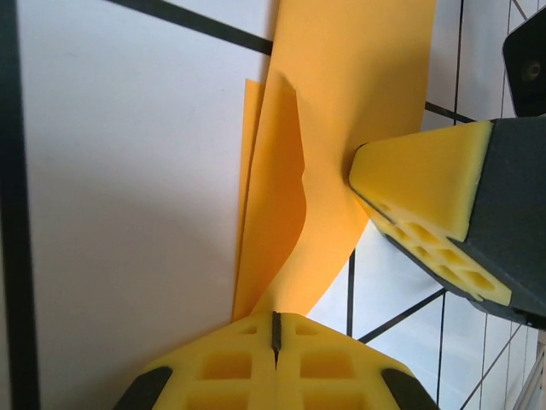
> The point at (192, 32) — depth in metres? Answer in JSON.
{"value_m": 0.074}
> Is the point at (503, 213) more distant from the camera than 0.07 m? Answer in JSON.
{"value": true}
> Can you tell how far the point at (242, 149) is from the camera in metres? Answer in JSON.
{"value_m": 0.087}
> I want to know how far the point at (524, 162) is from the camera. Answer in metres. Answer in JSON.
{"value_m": 0.091}
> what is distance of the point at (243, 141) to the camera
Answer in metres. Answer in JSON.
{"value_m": 0.087}
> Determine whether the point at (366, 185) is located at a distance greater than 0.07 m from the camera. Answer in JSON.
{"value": true}
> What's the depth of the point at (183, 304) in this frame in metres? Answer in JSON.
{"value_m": 0.079}
